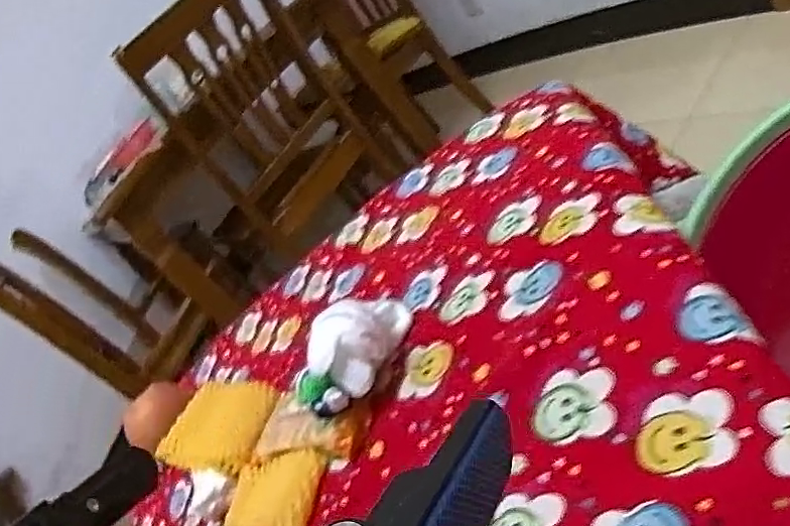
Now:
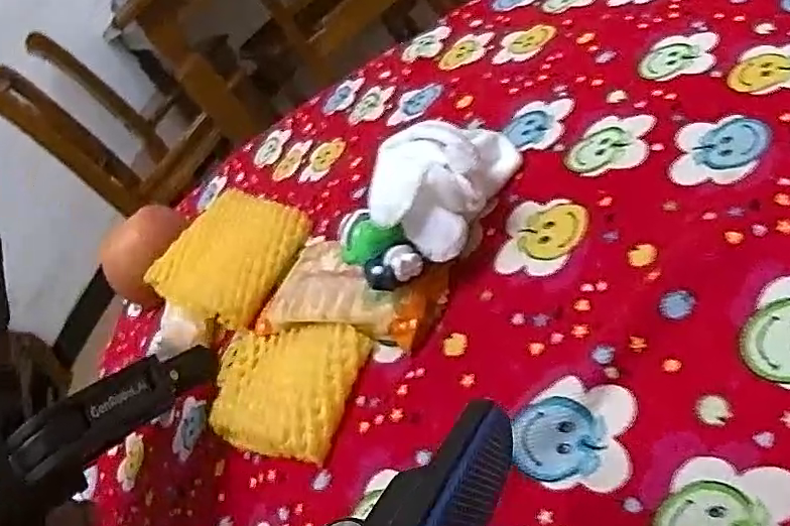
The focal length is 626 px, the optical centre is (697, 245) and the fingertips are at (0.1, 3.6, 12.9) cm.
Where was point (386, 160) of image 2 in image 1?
[316, 331]
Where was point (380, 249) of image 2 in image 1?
[319, 392]
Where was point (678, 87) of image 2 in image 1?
[510, 246]
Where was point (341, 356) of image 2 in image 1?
[307, 469]
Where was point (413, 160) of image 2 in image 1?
[332, 329]
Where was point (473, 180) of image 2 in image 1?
[375, 338]
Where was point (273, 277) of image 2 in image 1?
[259, 426]
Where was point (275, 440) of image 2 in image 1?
out of view
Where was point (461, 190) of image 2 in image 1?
[366, 345]
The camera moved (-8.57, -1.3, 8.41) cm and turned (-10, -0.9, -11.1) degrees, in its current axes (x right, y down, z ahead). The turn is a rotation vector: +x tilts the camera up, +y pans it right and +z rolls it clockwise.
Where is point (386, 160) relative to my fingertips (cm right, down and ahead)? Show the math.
Match in image 1: (316, 331)
Lens distortion: too large to triangulate
Depth ≈ 20.6 cm
Right of the camera ≈ -11.3 cm
Down from the camera ≈ -3.1 cm
From the fingertips = (right, down, depth) − fingertips = (-11.3, -3.1, 20.6) − (0.1, 3.6, 12.9) = (-11.4, -6.7, 7.7) cm
Would the fingertips close on that exact spot? no
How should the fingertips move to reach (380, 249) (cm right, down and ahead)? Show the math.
Match in image 1: (319, 392)
Lens distortion: too large to triangulate
Depth ≈ 20.1 cm
Right of the camera ≈ -11.2 cm
Down from the camera ≈ 0.1 cm
From the fingertips = (right, down, depth) − fingertips = (-11.2, 0.1, 20.1) − (0.1, 3.6, 12.9) = (-11.3, -3.5, 7.2) cm
Would the fingertips close on that exact spot? no
